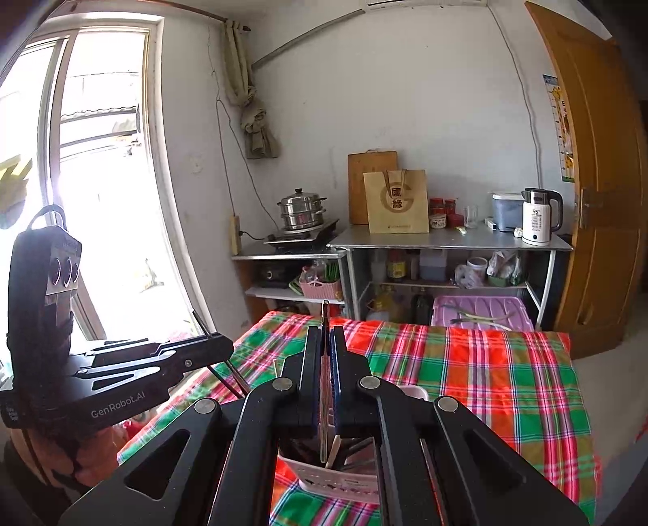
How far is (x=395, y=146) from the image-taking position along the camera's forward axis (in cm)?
129.1

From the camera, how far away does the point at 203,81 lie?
105.7 centimetres

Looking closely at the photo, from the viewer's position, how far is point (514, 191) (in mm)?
1065

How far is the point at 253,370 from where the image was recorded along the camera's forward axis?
0.488 metres

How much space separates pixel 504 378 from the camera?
0.326 metres

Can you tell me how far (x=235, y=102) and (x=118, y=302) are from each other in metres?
2.793

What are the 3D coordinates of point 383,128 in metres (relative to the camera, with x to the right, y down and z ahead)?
(0.364, -0.850, 1.278)

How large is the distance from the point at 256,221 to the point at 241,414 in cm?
167.1

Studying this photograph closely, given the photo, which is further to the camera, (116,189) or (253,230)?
(116,189)

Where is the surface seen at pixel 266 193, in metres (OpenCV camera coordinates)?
(-0.395, -0.553, 1.678)

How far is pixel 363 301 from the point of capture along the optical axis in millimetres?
1395

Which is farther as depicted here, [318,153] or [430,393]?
[318,153]

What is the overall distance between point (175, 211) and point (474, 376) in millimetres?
1404

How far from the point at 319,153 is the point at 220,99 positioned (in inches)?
29.97

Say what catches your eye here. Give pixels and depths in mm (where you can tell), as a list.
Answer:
- slim metal utensil (324, 316)
- holder (335, 482): 199 mm

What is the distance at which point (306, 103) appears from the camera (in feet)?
4.539

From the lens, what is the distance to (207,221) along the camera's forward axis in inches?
51.03

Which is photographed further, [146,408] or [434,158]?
[434,158]
